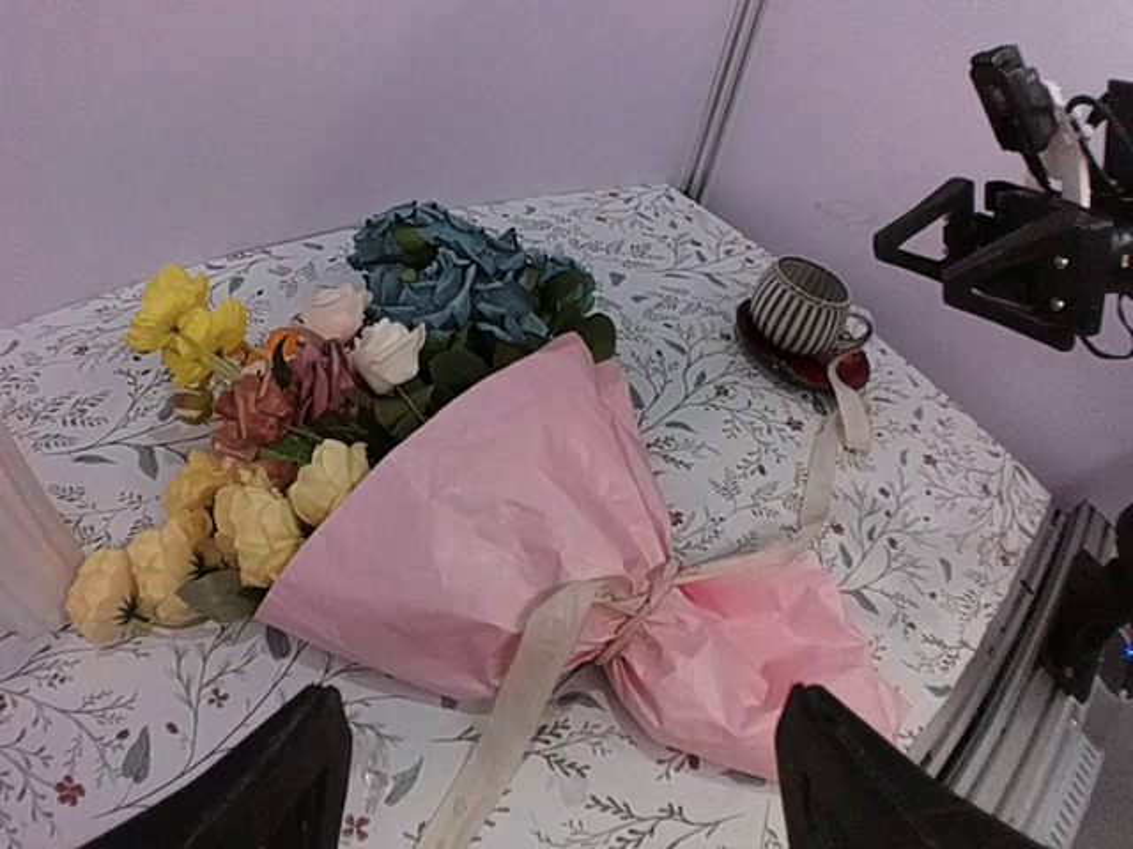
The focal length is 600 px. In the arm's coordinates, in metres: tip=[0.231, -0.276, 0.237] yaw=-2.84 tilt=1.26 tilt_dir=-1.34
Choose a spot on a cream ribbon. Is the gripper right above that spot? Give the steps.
Cream ribbon: at (549, 641)
Spot straight below the gripper: (466, 842)
Offset right in the image ≈ 0.026 m
Offset up in the image ≈ 0.086 m
Image right, in the arm's axes = (cos(yaw), sin(yaw)) = (cos(-2.84), sin(-2.84)) = (-0.955, -0.297)
Image up, in the arm's axes = (-sin(yaw), cos(yaw)) = (0.297, -0.955)
Move = offset right × image right + offset up × image up = 0.026 × (-0.955, -0.297) + 0.086 × (0.297, -0.955) = (0.001, -0.090) m
Goal = tip + move = (0.231, -0.276) + (0.001, -0.090) = (0.232, -0.366) m
Length of the move = √(0.001² + (-0.090)²) = 0.090 m
Lined up (within 0.02 m)? 0.090 ≥ 0.02, so no
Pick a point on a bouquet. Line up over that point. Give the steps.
Bouquet: at (422, 494)
Spot straight below the gripper: (466, 842)
Offset right in the image ≈ -0.041 m
Offset up in the image ≈ 0.142 m
Image right, in the arm's axes = (cos(yaw), sin(yaw)) = (cos(-2.84), sin(-2.84)) = (-0.955, -0.297)
Image up, in the arm's axes = (-sin(yaw), cos(yaw)) = (0.297, -0.955)
Move = offset right × image right + offset up × image up = -0.041 × (-0.955, -0.297) + 0.142 × (0.297, -0.955) = (0.081, -0.123) m
Goal = tip + move = (0.231, -0.276) + (0.081, -0.123) = (0.312, -0.399) m
Length of the move = √(0.081² + (-0.123)²) = 0.147 m
Lined up before moving (within 0.02 m)? 0.147 ≥ 0.02, so no
